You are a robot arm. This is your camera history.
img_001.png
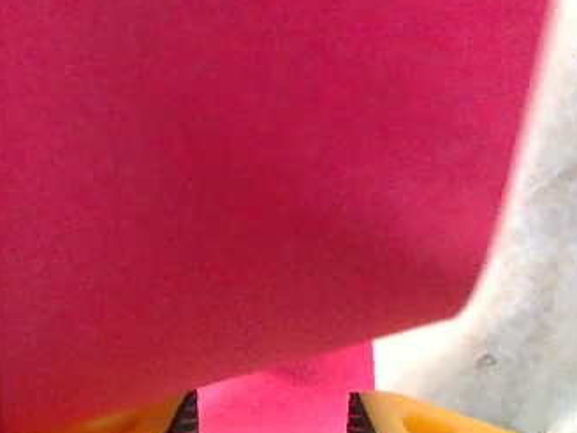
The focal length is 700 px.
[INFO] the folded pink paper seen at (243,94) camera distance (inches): 3
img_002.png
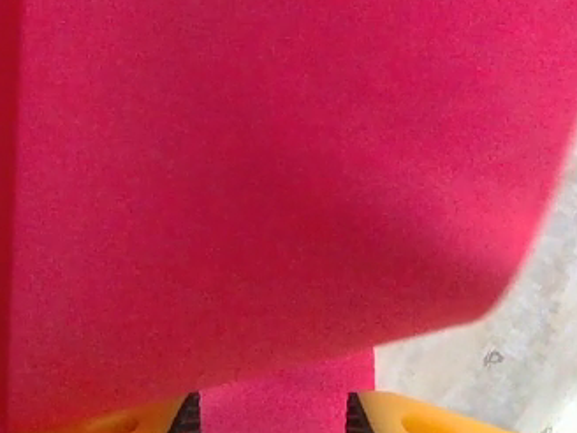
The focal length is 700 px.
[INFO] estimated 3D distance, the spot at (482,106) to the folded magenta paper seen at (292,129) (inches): 2
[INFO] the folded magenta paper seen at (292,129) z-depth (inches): 3
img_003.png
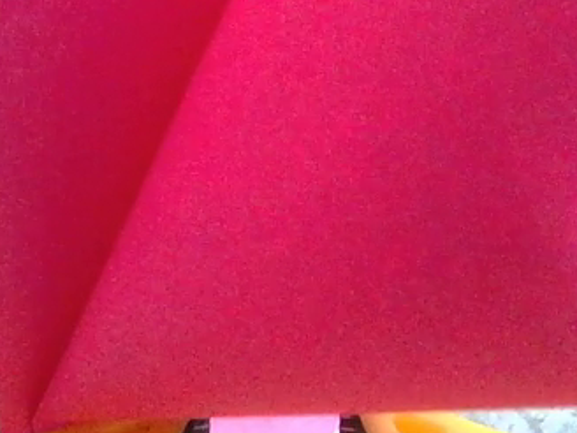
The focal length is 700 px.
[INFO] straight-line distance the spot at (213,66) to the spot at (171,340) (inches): 1
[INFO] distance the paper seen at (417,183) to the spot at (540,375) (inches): 1
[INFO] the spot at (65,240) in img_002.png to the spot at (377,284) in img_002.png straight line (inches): 2
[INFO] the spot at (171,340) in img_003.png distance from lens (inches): 3
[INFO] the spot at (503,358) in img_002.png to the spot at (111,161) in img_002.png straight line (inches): 5
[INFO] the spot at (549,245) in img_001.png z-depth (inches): 7
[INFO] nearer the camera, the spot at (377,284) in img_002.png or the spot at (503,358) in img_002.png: spot at (377,284) in img_002.png
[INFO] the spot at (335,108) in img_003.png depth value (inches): 2
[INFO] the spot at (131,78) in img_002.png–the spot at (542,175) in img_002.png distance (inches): 4
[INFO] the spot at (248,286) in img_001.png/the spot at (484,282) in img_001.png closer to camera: spot at (248,286) in img_001.png
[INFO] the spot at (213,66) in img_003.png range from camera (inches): 2
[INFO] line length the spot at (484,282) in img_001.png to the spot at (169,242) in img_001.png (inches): 4
